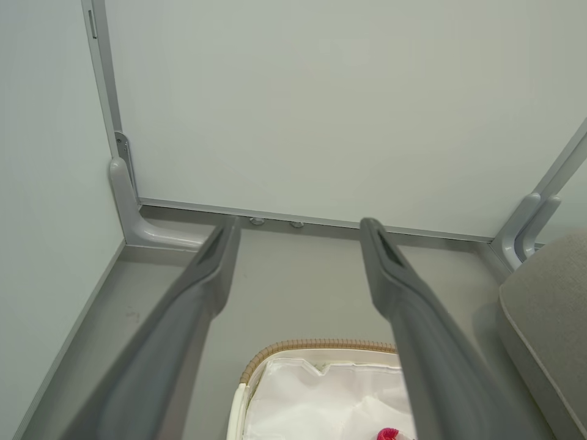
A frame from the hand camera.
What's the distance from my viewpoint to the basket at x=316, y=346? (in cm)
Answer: 42.4 centimeters
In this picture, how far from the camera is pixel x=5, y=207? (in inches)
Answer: 11.2 inches
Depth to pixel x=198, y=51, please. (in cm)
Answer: 49.8 centimeters
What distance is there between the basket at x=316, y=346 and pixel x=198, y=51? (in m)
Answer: 0.517 meters
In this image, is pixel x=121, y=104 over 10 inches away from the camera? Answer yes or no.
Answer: yes
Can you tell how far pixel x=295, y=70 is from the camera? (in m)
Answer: 0.527 meters
